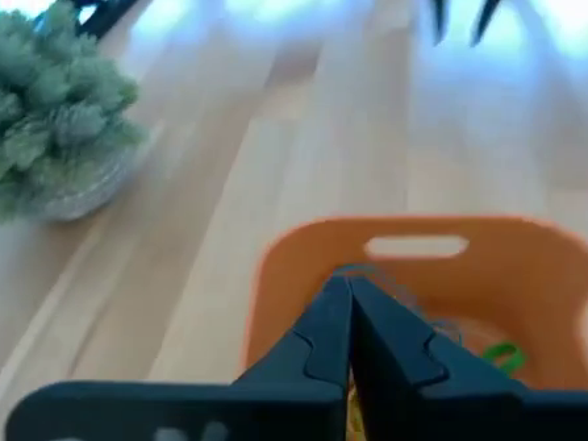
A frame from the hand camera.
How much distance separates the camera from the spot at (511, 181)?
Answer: 0.307 meters
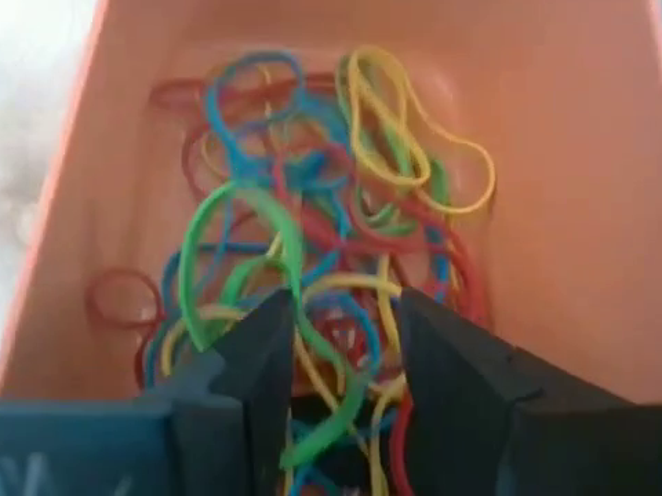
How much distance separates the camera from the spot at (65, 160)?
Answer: 0.111 meters
